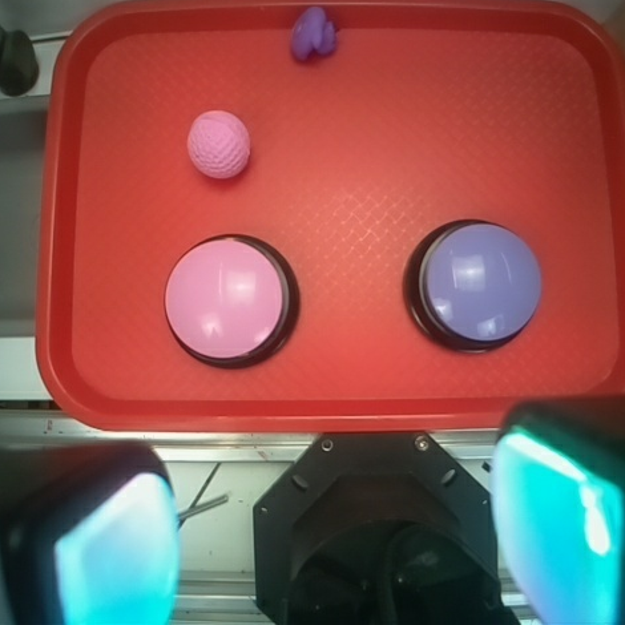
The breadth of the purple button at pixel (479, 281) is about 77 mm.
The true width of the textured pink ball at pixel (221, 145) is 42 mm.
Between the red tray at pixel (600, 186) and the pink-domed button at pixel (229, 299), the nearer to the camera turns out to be the pink-domed button.
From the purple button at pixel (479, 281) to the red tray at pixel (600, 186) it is 130 mm.
